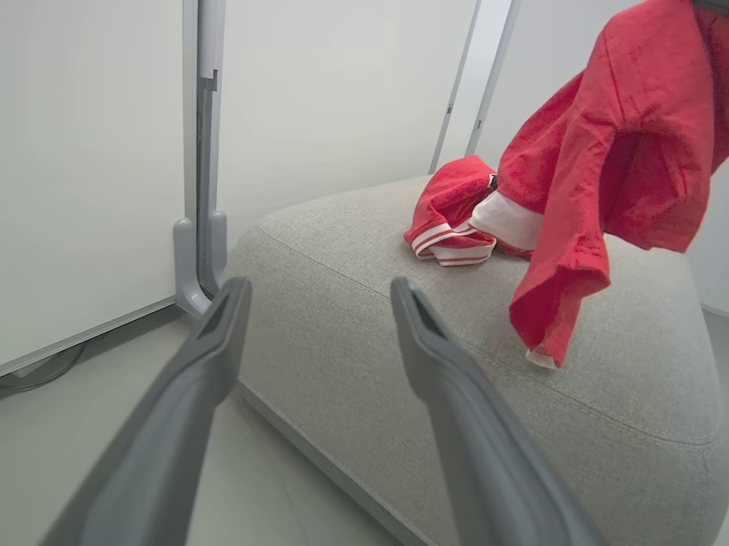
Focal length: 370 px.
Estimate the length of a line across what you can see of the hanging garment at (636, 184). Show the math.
True size ≈ 13.9 cm
Opposite edges: (553, 94), (690, 242)
Size in the image = sqrt((690 - 553)^2 + (242 - 94)^2) = 202 px
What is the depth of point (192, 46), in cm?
57.6
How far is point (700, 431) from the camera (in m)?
0.260
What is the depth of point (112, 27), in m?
0.477
